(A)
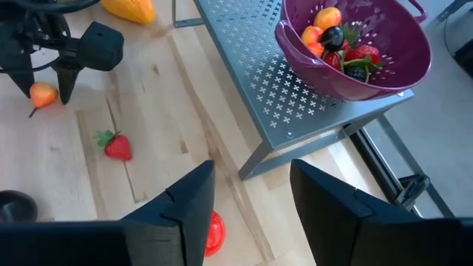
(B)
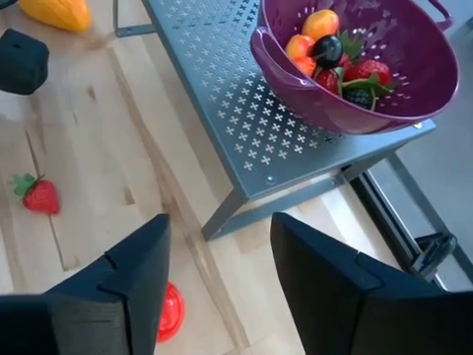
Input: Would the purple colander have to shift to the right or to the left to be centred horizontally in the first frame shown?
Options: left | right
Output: left
